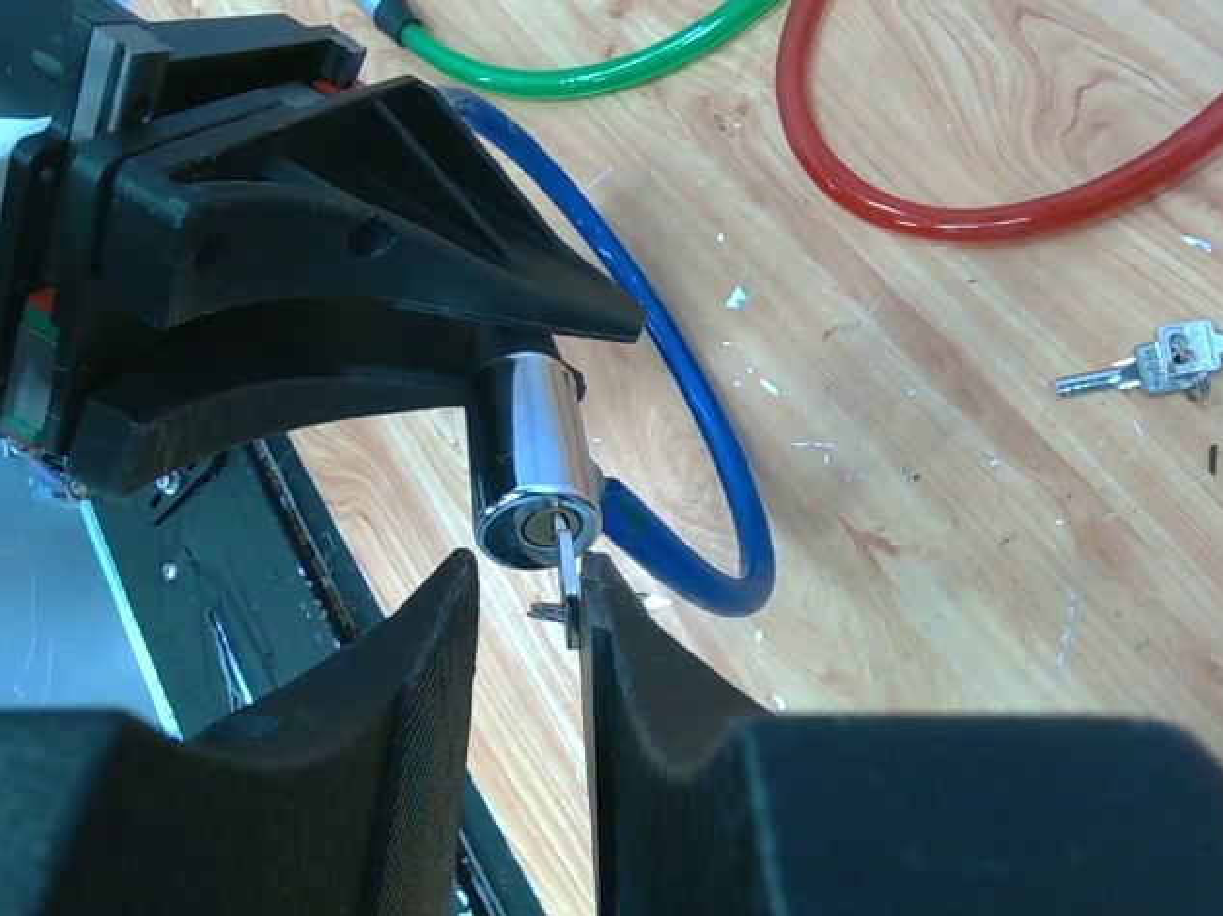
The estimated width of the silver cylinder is 2 centimetres.
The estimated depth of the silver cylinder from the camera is 15 centimetres.
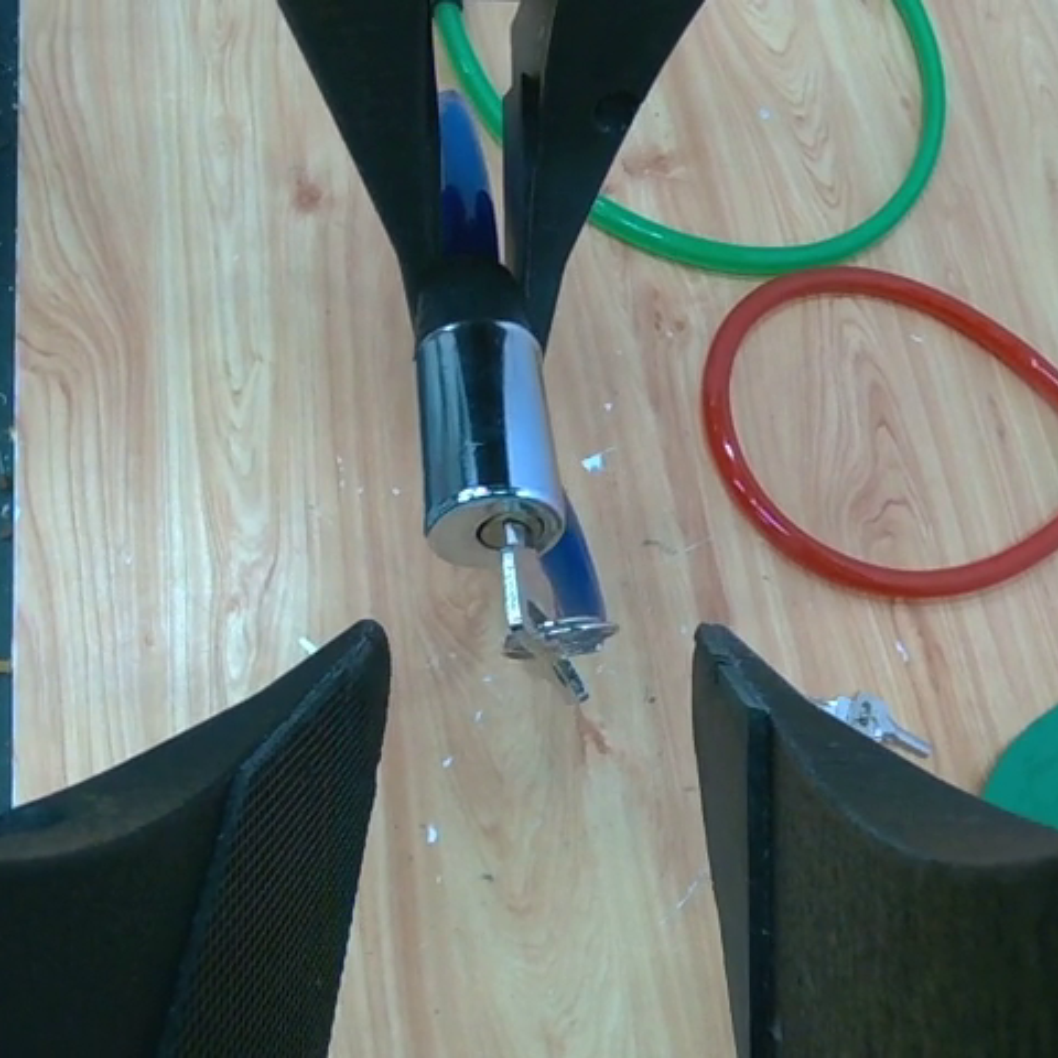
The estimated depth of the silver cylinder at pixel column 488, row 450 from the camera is 16 centimetres.
